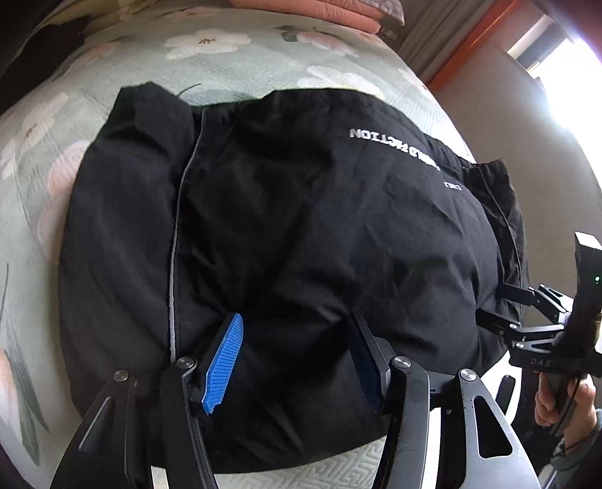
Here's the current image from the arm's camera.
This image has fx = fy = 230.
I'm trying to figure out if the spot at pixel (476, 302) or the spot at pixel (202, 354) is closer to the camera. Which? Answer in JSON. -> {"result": "spot at pixel (202, 354)"}
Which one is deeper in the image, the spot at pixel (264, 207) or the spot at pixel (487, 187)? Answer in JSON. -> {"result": "spot at pixel (487, 187)"}
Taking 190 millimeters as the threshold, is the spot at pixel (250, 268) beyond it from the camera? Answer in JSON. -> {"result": false}
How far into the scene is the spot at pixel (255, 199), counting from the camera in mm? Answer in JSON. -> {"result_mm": 121}
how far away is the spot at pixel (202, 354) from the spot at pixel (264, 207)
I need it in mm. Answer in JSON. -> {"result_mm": 78}
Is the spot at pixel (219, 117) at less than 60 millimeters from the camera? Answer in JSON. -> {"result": false}
